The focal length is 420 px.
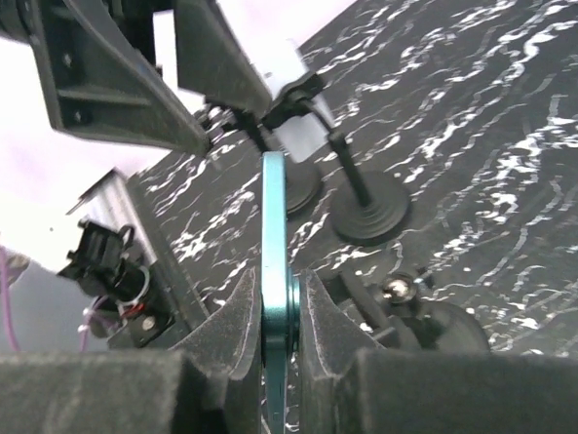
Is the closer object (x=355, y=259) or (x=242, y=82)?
(x=242, y=82)

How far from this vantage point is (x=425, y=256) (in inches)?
19.84

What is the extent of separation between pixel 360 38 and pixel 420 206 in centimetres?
39.7

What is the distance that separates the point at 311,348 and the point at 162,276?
628 millimetres

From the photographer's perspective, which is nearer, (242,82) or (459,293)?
(242,82)

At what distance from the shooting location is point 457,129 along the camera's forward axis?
1.912 ft

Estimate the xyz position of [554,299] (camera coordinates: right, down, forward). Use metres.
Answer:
(0.268, 0.084, 0.422)

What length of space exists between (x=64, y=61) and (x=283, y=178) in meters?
0.15

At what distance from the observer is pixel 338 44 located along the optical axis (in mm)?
800

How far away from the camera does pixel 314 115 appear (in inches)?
17.85

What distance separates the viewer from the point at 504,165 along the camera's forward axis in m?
0.52

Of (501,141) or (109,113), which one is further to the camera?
(501,141)

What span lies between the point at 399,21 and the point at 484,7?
14.2 centimetres

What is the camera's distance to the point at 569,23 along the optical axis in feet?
1.97

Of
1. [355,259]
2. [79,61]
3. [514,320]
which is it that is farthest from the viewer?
[355,259]

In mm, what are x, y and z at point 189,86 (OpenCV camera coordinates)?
(-68, -89, 288)

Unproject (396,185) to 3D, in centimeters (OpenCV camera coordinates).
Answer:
(14.3, -4.1, 56.2)

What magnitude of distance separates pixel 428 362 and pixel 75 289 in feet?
2.68

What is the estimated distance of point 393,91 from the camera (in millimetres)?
674

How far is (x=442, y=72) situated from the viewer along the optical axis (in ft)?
2.14

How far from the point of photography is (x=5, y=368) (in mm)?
33

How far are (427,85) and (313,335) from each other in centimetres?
64.1

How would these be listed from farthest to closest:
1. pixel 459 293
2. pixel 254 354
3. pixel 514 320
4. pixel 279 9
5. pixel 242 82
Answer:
1. pixel 279 9
2. pixel 459 293
3. pixel 514 320
4. pixel 242 82
5. pixel 254 354
